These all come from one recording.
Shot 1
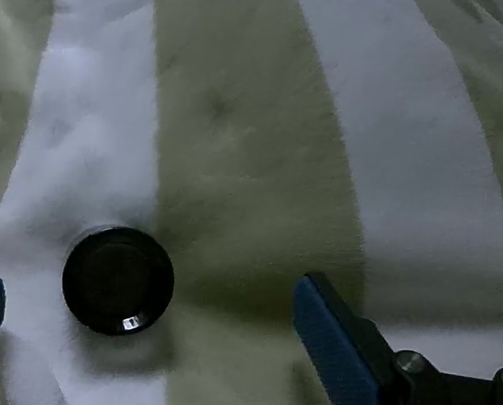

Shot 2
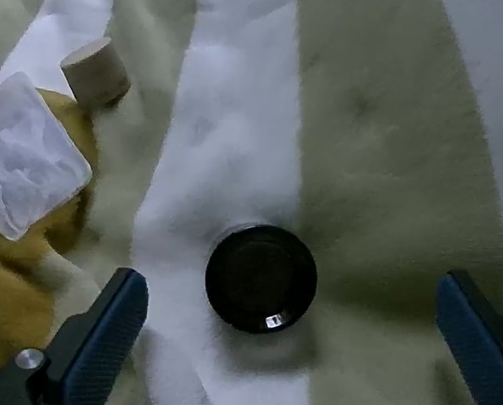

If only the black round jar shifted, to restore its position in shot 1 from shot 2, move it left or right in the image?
Left.
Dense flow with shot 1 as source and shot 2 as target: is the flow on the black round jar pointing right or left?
Right.
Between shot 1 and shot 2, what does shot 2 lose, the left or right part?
Right.
